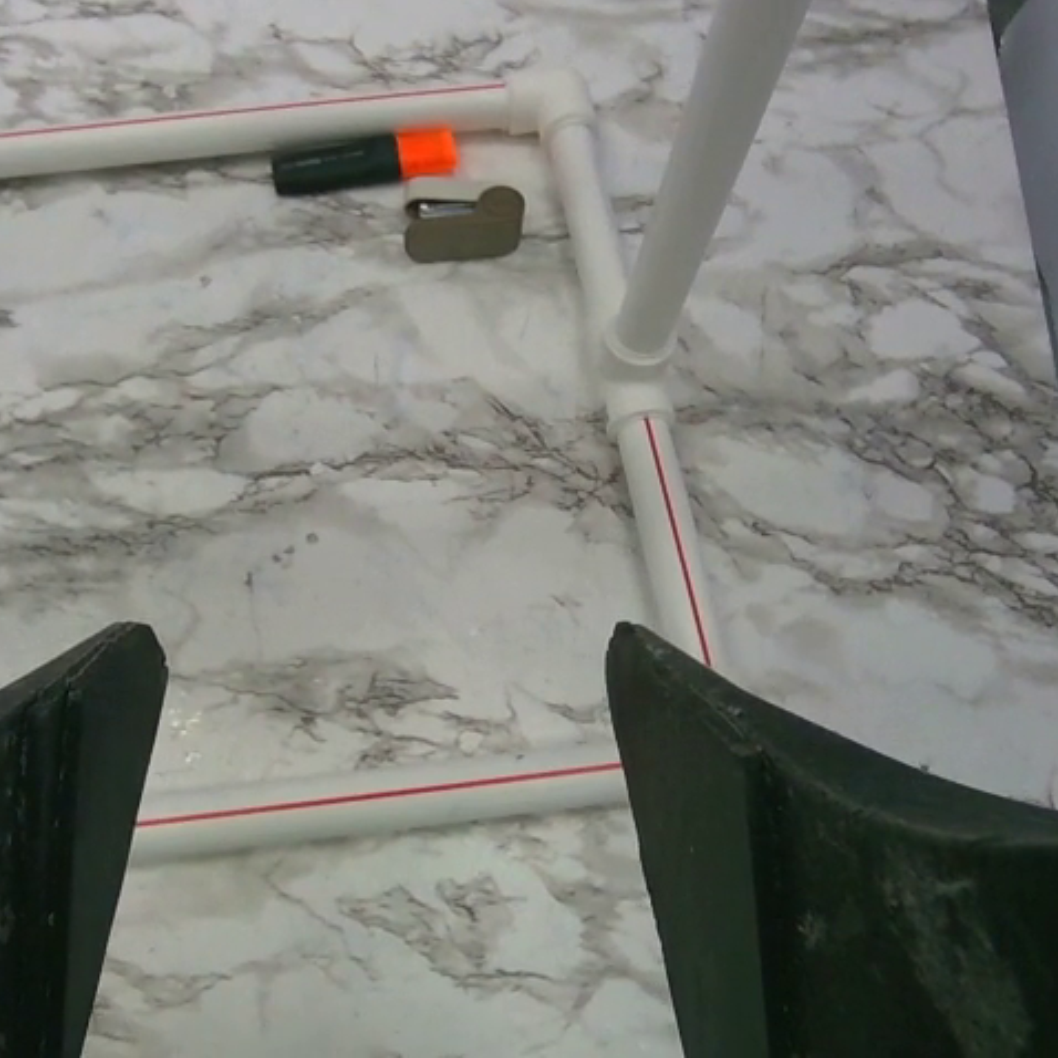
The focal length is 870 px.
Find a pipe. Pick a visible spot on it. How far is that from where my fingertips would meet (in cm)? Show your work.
Where the fingertips would meet: pixel (380, 647), depth ≈ 14.9 cm
Pipe: pixel (753, 29), depth ≈ 24.4 cm
Ahead = object depth - fingertip depth = 24.4 - 14.9 = 9.5 cm
Right of the fingertips ≈ 10.2 cm
Down from the fingertips ≈ -16.2 cm
Distance = √(ahead² + right² + down²) = √(9.5² + 10.2² + (-16.2)²) = 21.4 cm
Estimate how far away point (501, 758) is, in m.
0.36
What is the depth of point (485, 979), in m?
0.34
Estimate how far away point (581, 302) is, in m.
0.47
